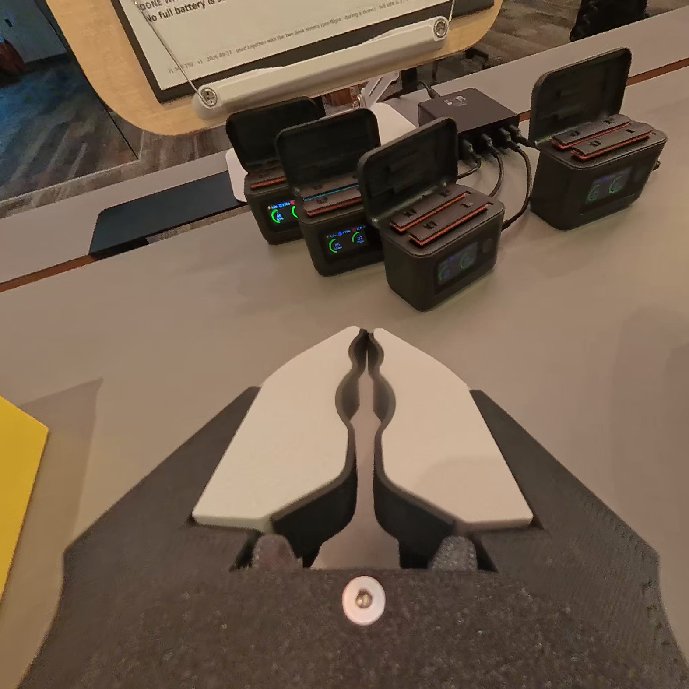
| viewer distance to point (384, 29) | 29.1 centimetres |
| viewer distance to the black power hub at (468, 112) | 37.1 centimetres |
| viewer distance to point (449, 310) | 24.2 centimetres |
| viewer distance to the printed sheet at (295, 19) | 28.1 centimetres |
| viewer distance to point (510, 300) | 23.7 centimetres |
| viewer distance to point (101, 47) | 27.5 centimetres |
